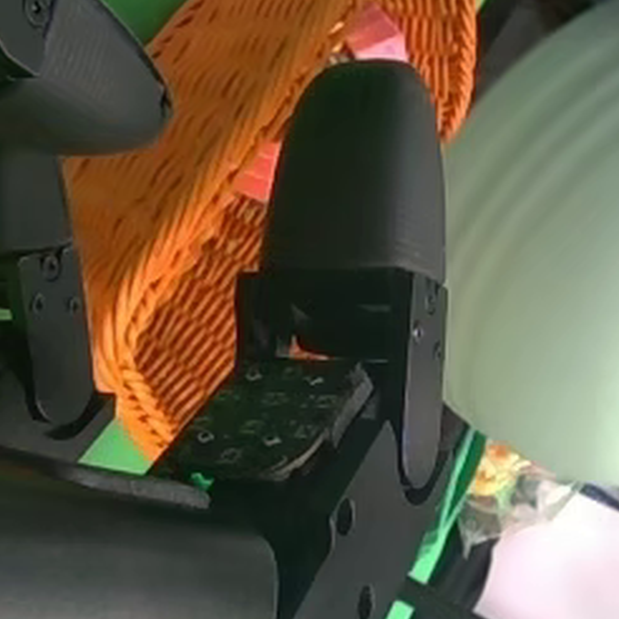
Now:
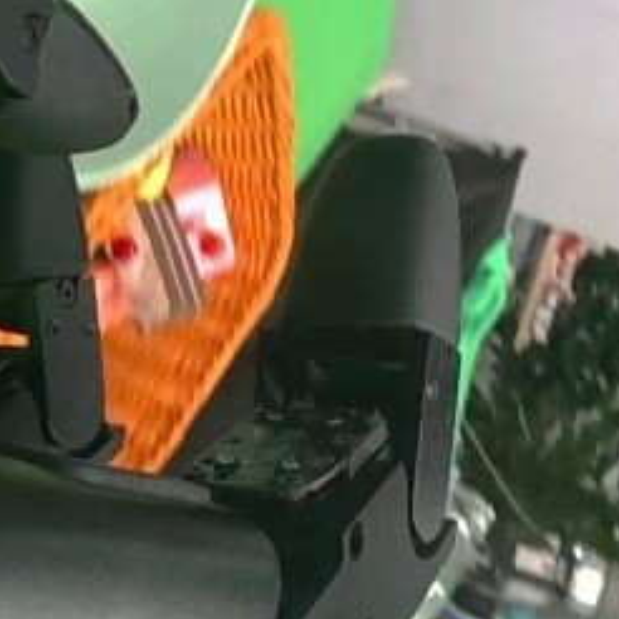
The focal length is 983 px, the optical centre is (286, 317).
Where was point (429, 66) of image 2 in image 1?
out of view
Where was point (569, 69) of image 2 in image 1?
out of view
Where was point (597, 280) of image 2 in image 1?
out of view
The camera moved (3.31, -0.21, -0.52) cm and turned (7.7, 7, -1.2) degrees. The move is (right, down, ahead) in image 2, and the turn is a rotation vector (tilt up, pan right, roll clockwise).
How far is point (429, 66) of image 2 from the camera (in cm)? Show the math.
Match in image 1: out of view, so can't triangulate
Estimated depth: about 276.7 cm
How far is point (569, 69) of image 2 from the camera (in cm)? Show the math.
Match in image 1: out of view, so can't triangulate
Estimated depth: about 258.2 cm
